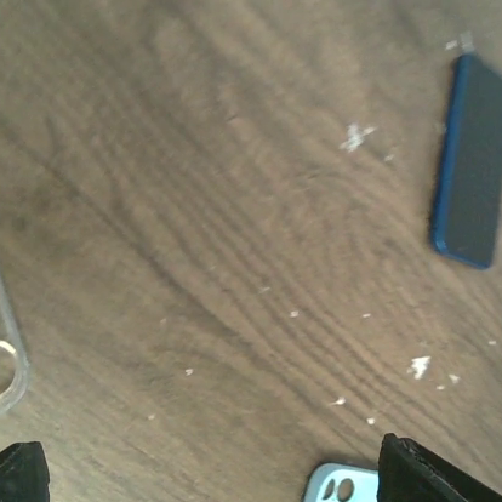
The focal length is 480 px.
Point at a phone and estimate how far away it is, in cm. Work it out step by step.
Location: (475, 148)
Edges: (459, 259), (486, 64)
Span in pixels = sqrt((486 - 459)**2 + (259 - 64)**2) = 197 px
Actual span ~ 14.4 cm
Distance from the camera = focal length * actual span / span in pixels = 480 * 14.4 / 197 = 35.1 cm
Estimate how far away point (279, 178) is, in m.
0.27
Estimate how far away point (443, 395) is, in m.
0.35
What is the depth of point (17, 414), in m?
0.20
